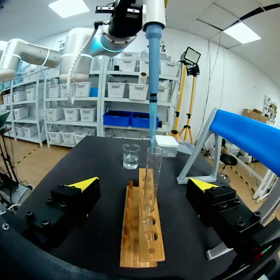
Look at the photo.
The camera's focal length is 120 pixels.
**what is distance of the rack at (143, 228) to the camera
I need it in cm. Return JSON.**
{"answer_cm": 15.9}

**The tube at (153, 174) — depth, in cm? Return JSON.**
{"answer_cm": 16.3}

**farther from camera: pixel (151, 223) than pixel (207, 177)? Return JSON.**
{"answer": false}

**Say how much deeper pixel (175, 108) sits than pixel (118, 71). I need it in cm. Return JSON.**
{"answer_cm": 24.2}

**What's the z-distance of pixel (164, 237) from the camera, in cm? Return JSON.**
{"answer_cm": 20.7}

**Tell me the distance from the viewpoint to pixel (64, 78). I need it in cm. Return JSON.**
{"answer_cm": 27.6}

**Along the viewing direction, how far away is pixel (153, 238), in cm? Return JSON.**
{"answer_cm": 18.1}

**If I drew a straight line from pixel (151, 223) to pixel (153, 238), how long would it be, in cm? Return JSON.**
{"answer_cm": 4.6}

